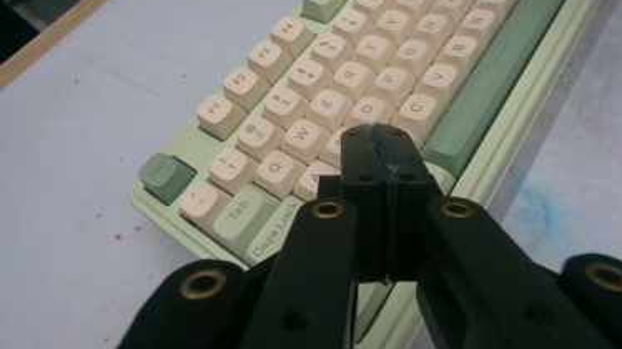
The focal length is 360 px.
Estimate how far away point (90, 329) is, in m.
0.171
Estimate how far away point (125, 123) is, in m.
0.243
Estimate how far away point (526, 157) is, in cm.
16.0
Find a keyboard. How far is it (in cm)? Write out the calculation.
Pixel: (429, 57)
Edges: (147, 161), (572, 47)
Size in pixels = sqrt((572 - 147)**2 + (161 - 47)**2) = 440 px
True size ~ 20.1 cm
Depth = focal length * true size / size in pixels = 360 * 20.1 / 440 = 16.4 cm
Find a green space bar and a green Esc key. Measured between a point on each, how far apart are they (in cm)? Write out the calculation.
Green space bar: at (451, 145), depth ~ 14.0 cm
Green Esc key: at (167, 175), depth ~ 15.6 cm
Gap in the image plane ~ 12.0 cm
Depth gap = 15.6 - 14.0 = 1.6 cm
Distance = sqrt(gap in the image plane**2 + depth gap**2) = sqrt(12.0**2 + 1.6**2) = 12.1 cm
